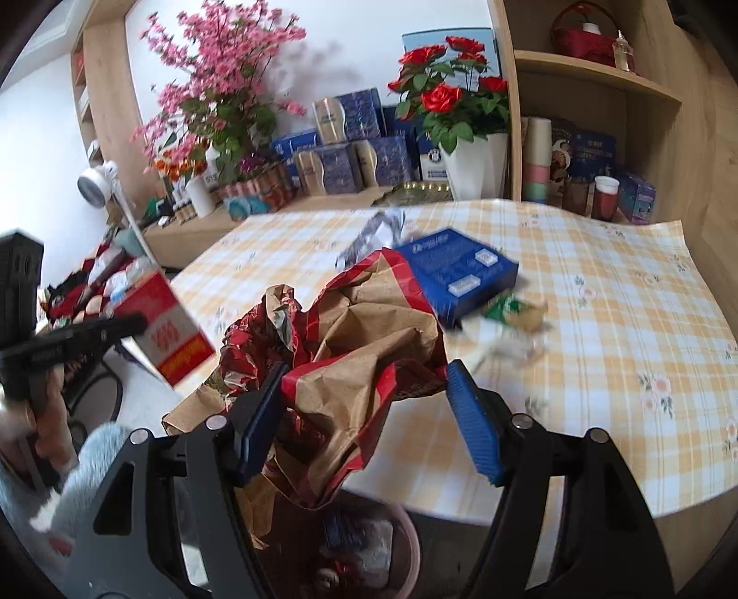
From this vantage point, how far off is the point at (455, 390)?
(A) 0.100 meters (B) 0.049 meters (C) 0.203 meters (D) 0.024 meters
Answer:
A
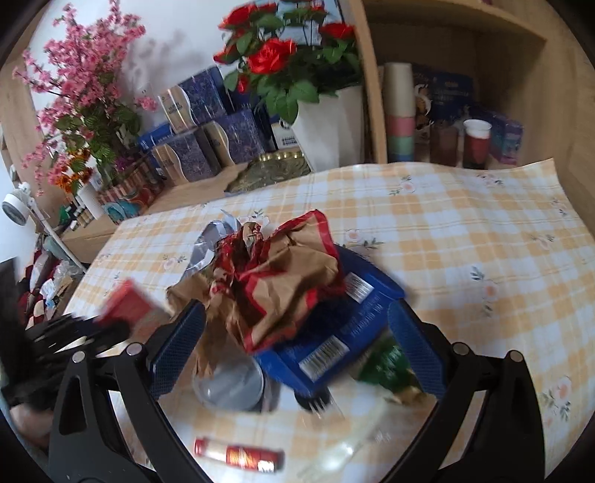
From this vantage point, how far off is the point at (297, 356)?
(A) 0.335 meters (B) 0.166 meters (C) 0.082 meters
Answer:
B
